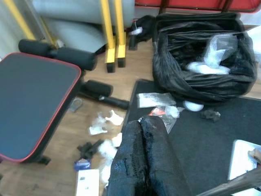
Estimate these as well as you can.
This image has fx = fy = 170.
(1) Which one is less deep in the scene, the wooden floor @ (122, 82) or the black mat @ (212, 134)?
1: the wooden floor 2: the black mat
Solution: 2
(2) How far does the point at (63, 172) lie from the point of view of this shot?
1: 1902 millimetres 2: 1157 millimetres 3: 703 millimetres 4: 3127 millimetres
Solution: 3
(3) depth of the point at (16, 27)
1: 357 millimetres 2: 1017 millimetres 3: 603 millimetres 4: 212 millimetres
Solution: 2
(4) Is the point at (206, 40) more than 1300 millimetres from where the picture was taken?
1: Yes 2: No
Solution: 2
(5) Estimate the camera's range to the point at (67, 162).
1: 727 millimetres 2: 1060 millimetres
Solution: 1
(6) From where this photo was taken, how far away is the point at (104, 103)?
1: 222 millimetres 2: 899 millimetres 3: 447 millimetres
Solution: 2
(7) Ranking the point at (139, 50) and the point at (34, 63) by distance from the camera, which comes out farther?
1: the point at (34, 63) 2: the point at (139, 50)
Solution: 2
